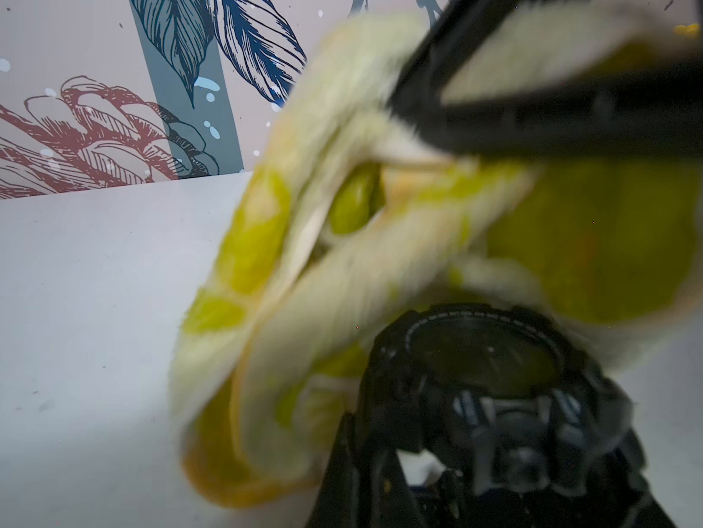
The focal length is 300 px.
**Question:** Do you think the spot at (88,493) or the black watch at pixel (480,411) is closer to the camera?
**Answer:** the black watch at pixel (480,411)

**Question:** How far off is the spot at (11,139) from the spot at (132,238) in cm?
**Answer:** around 23.4 cm

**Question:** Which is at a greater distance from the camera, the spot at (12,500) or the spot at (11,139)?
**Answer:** the spot at (11,139)

